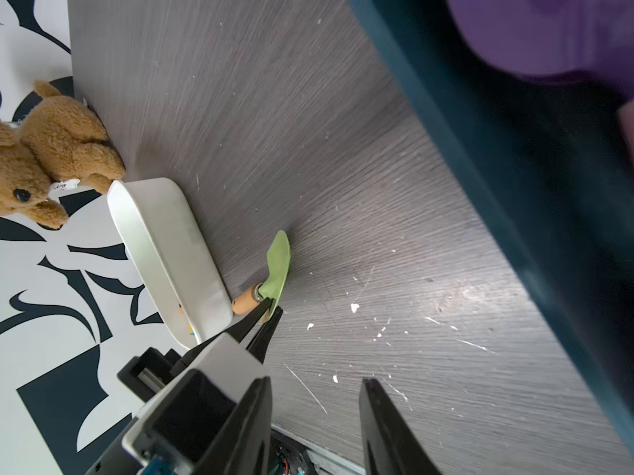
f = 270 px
deeper object, the dark blue box located at (x=468, y=143) vs the point at (x=7, y=365): point at (x=7, y=365)
closer to viewer the point at (x=411, y=60) vs the point at (x=99, y=236): point at (x=411, y=60)
nearer of the point at (x=445, y=300) and the point at (x=270, y=150): point at (x=445, y=300)
distance between the point at (x=304, y=306) and the dark blue box located at (x=468, y=143) (m): 0.227
measured depth of the point at (x=304, y=306) (m): 0.278
